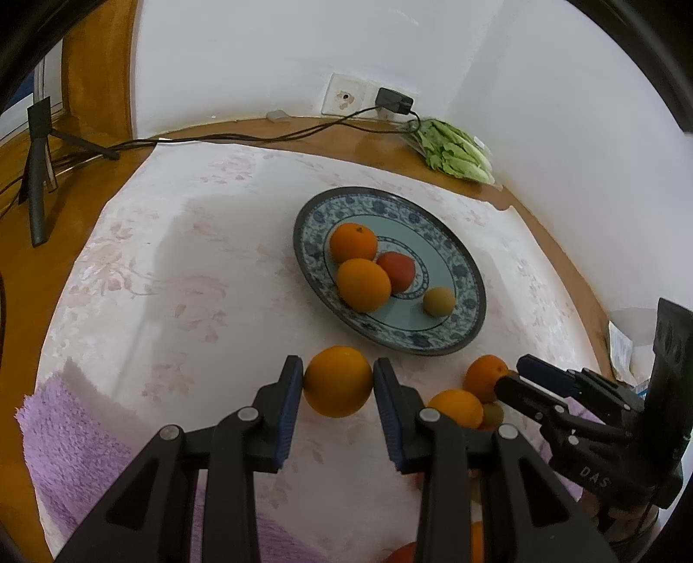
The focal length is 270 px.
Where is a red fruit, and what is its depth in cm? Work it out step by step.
Pixel: (400, 268)
Edges: (389, 251), (408, 287)
Apparent span = √((408 - 389)² + (287 - 251)²) = 41 px
Real span ≈ 2.9 cm
Distance = focal length · real span / apparent span = 270 · 2.9 / 41 = 19.1 cm
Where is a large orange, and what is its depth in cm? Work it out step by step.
Pixel: (364, 286)
Edges: (342, 263), (383, 304)
Apparent span = √((383 - 342)² + (304 - 263)²) = 58 px
Real span ≈ 3.7 cm
Distance = focal length · real span / apparent span = 270 · 3.7 / 58 = 17.2 cm
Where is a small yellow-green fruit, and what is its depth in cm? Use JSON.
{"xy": [438, 299], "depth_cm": 18.7}
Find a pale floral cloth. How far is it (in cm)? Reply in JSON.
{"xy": [186, 302], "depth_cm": 15.1}
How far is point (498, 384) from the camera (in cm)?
14.3
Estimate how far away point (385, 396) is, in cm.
9.2
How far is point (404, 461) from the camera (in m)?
0.064
